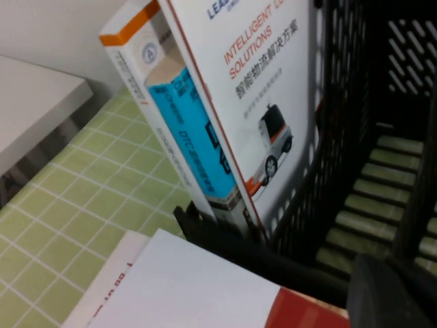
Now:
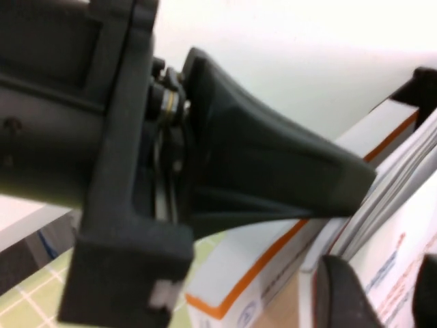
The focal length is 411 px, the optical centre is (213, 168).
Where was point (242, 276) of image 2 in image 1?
[134, 17]
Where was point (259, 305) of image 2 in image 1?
[159, 49]
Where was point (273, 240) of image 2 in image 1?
out of view
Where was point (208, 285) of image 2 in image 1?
[112, 27]
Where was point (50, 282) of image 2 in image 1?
[54, 172]
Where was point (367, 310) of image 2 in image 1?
on the gripper
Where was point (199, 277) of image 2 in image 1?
[106, 26]
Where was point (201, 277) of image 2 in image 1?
[108, 26]
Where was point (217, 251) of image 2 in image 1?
[118, 12]
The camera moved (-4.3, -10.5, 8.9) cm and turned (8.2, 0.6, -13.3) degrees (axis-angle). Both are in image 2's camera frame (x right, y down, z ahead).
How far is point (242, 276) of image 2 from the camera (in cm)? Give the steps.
In image 1: (134, 17)
Lens distortion: small
With the camera's turn undone = (134, 17) rotated by (-8.2, -0.6, 13.3) degrees = (162, 66)
Parallax in y = 66 - 276 = -210 px
Pixels from centre = 66 - 168 = -102 px
Depth = (focal length · move down - pixels from centre · move ahead) / parallax = (411 · (-10.5) - (-102) · 8.9) / (-210) = (-4315.5 - (-907.8)) / (-210) = -3407.7 / (-210) = 16.2 cm
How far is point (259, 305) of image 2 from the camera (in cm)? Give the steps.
In image 1: (159, 49)
Lens distortion: small
With the camera's turn undone = (159, 49) rotated by (-8.2, -0.6, 13.3) degrees = (178, 101)
Parallax in y = 101 - 305 = -204 px
Pixels from centre = 101 - 168 = -67 px
Depth = (focal length · move down - pixels from centre · move ahead) / parallax = (411 · (-10.5) - (-67) · 8.9) / (-204) = (-4315.5 - (-596.3)) / (-204) = -3719.2 / (-204) = 18.2 cm
